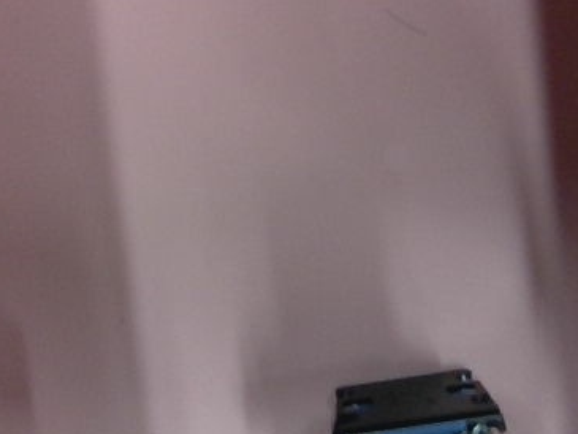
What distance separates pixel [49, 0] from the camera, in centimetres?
16.2 cm

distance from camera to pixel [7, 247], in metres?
0.169 m

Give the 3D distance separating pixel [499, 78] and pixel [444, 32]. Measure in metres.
0.016 m

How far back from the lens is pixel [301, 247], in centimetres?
16.8 cm

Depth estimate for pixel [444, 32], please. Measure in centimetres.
16.1 cm

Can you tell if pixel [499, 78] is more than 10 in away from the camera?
no

